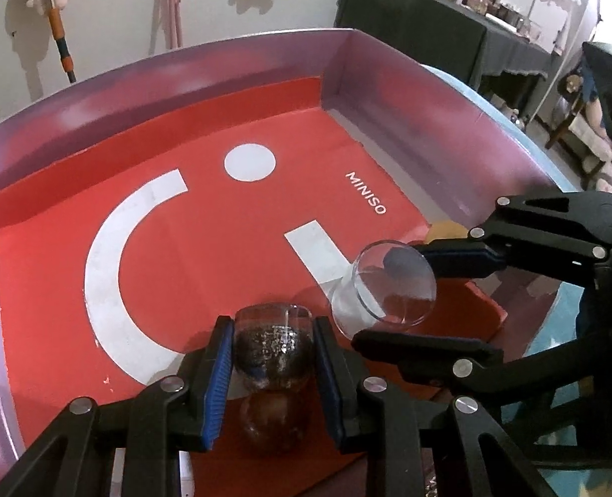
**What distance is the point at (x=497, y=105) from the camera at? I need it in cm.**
163 cm

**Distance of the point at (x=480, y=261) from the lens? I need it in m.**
0.12 m

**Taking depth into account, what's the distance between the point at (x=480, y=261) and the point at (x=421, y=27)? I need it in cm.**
115 cm

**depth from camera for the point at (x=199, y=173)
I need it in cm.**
18 cm

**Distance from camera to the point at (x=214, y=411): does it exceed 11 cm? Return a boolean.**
false

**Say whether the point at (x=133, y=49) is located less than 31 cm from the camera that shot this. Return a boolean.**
false

